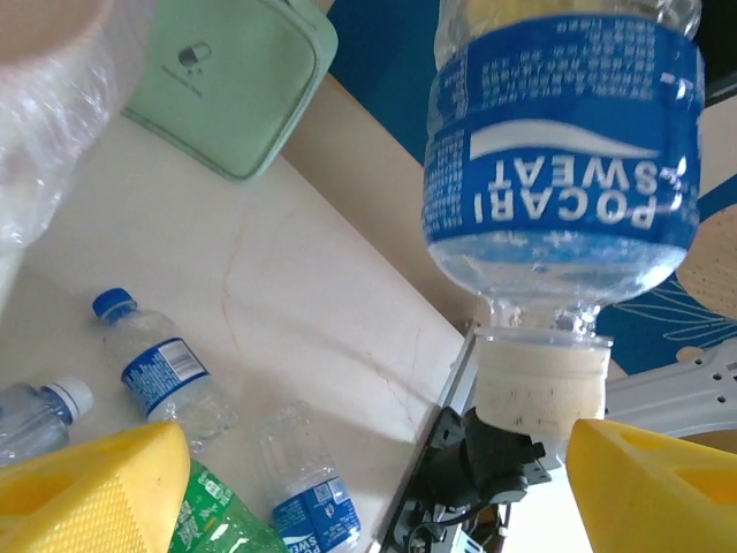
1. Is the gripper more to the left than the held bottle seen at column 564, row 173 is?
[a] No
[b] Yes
b
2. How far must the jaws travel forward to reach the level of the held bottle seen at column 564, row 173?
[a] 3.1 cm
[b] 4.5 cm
a
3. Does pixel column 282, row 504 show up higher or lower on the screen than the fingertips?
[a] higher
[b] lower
b
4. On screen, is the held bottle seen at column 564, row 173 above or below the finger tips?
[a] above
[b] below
a
